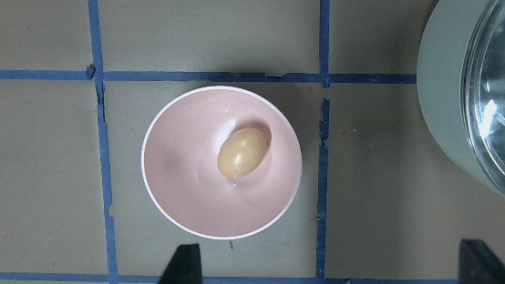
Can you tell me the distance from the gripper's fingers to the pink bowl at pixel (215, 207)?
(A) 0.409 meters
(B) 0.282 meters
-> (B) 0.282 meters
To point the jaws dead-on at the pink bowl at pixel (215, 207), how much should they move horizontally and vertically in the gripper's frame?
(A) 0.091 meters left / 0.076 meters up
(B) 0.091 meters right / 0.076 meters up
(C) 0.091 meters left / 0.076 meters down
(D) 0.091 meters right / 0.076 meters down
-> (C) 0.091 meters left / 0.076 meters down
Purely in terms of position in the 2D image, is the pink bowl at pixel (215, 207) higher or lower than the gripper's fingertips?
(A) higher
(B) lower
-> (A) higher
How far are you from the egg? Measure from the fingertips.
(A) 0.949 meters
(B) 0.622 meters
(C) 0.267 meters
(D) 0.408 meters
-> (C) 0.267 meters
